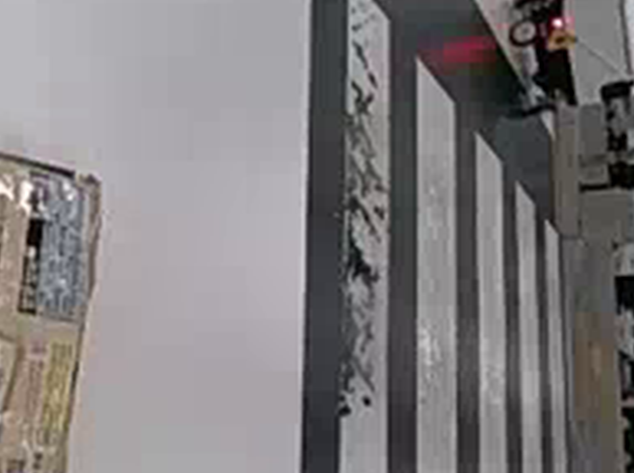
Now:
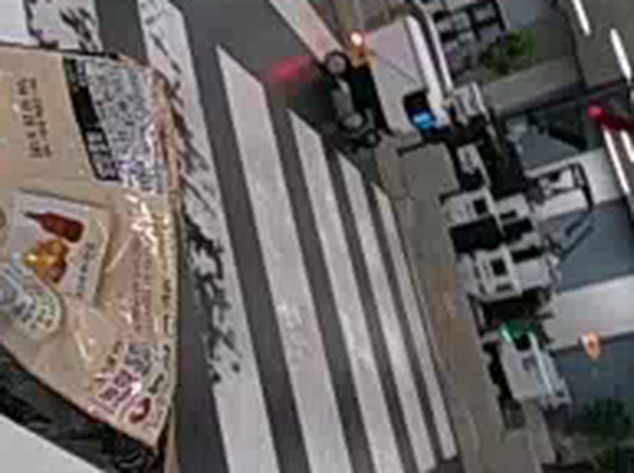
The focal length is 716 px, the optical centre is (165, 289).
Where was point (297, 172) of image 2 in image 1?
[470, 203]
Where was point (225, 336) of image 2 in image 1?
[362, 368]
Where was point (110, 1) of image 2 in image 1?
[323, 1]
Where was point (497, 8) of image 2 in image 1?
out of view
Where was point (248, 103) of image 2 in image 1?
[435, 123]
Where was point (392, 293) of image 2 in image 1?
[539, 343]
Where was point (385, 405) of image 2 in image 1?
[506, 459]
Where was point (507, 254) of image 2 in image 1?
out of view
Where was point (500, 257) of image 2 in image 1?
out of view
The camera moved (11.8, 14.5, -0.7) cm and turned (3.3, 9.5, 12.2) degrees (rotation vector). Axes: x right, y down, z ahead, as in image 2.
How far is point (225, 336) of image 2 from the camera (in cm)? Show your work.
Match in image 1: (362, 368)
Lens distortion: small
Without the rotation = (362, 368) rotated by (-3.3, -9.5, -12.2) degrees = (257, 377)
Disparity in y = 377 − 336 = 41 px
Pixels from centre = 377 − 289 = 88 px
Depth = (focal length × move down − pixels from centre × move ahead) / disparity = (716 × 14.5 − 88 × (-0.7)) / 41 = (10382 − (-61.6)) / 41 = 10443.6 / 41 = 254.7 cm
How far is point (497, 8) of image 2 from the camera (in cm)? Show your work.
Match in image 1: out of view, so can't triangulate
Depth ≈ 1417.8 cm
